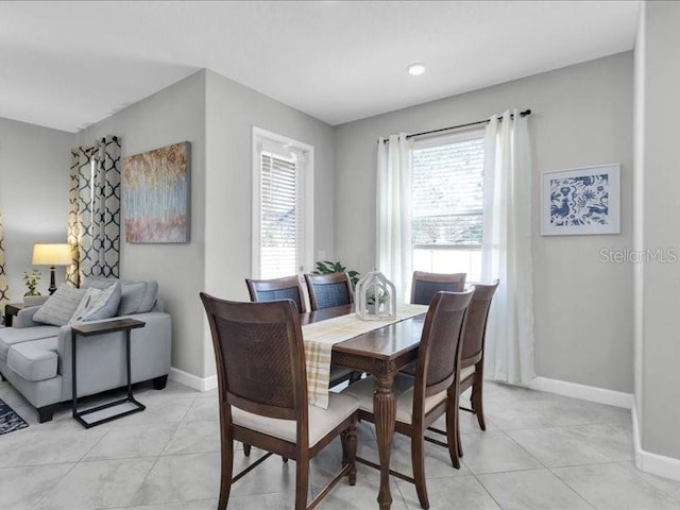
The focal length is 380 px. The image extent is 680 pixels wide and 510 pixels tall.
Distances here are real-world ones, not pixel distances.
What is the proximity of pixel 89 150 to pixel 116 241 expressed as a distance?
47.5 inches

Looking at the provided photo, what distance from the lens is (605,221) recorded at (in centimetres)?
290

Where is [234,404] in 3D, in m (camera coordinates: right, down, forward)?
(-0.44, 0.63, 1.60)

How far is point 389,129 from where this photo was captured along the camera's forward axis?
4.12 metres

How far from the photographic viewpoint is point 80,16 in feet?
7.93

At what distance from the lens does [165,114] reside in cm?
352

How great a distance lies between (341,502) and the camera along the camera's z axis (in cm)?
177

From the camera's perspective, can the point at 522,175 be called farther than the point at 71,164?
No

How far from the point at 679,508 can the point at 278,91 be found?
3899 millimetres

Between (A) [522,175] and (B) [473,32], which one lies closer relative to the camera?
(B) [473,32]

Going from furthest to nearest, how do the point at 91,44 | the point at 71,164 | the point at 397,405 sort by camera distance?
1. the point at 71,164
2. the point at 91,44
3. the point at 397,405

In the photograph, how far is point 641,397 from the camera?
2.09 m

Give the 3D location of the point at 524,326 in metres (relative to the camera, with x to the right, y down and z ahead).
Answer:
(1.55, 0.60, 3.20)

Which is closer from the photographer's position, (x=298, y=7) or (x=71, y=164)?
(x=298, y=7)

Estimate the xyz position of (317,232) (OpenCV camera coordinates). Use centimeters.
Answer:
(-26, -26, 434)

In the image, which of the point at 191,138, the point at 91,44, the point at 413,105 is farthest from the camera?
the point at 413,105

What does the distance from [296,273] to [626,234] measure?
2.95 m

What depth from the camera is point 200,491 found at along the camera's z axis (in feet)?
6.10

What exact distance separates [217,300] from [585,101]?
318cm

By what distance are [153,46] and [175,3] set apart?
608 mm

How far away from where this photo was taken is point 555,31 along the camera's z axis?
2.59 meters

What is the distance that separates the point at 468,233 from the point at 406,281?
2.52 ft

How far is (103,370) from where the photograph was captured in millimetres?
2850
